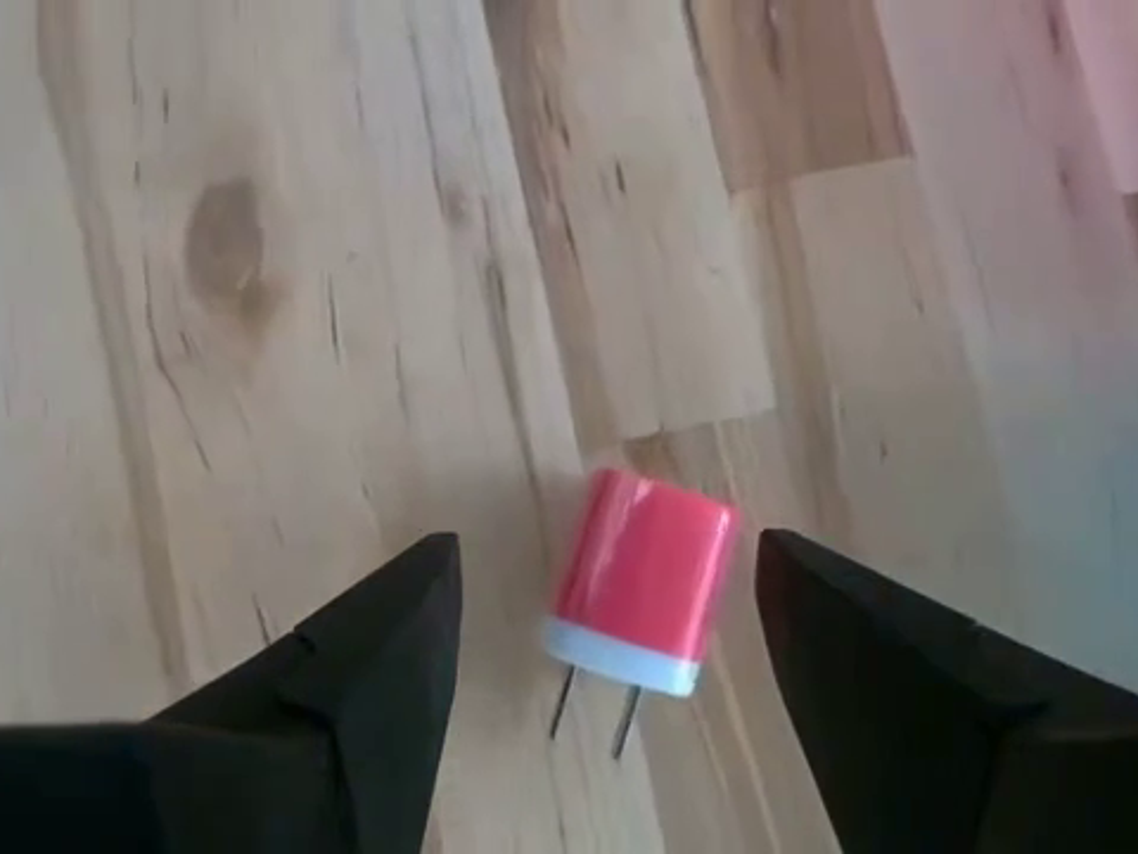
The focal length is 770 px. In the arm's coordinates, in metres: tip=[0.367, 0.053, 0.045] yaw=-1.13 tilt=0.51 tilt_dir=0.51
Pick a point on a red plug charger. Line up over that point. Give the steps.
Red plug charger: at (643, 582)
Where the gripper would land: (615, 554)
Gap right in the picture ≈ 0.005 m
Gap up in the picture ≈ -0.006 m
Picture right, in the arm's axes = (cos(yaw), sin(yaw)) = (cos(-1.13), sin(-1.13)) = (0.427, -0.904)
Picture up, in the arm's axes = (-sin(yaw), cos(yaw)) = (0.904, 0.427)
Move = gap right * picture right + gap up * picture up = 0.005 * (0.427, -0.904) + (-0.006) * (0.904, 0.427) = (-0.003, -0.007) m
New position = tip + move = (0.367, 0.053) + (-0.003, -0.007) = (0.364, 0.046) m
Distance to move = sqrt((-0.003)^2 + (-0.007)^2) = 0.008 m
Lined up already (within 0.02 m)? 0.008 < 0.02, so yes
